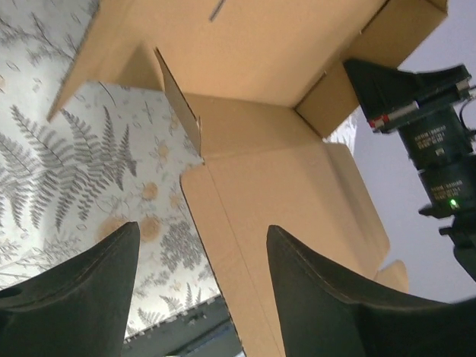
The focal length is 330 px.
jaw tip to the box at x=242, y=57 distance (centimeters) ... 18.0
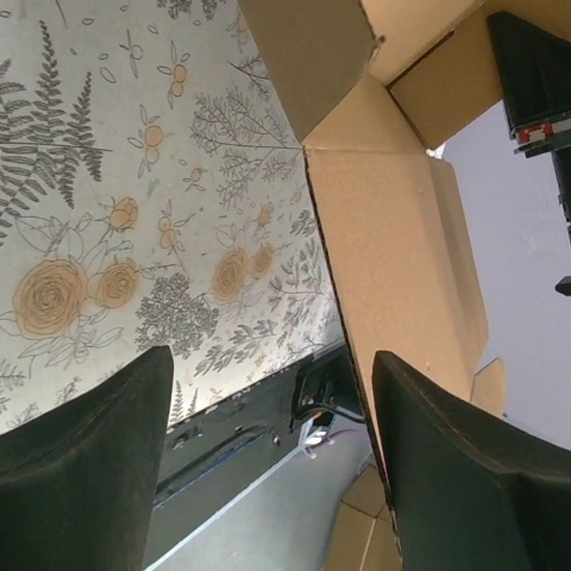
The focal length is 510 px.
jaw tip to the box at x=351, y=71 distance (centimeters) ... 7.9
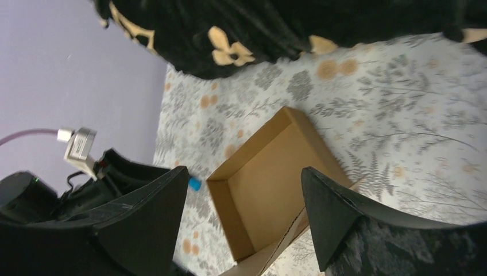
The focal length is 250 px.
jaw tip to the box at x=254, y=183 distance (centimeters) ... 40.6
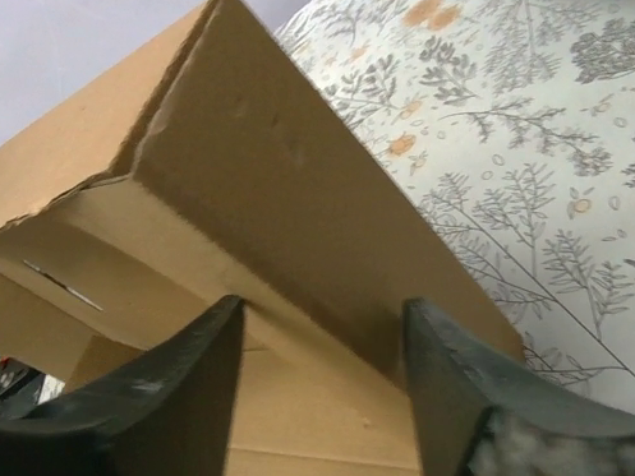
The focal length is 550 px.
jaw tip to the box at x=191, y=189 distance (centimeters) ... 5.4
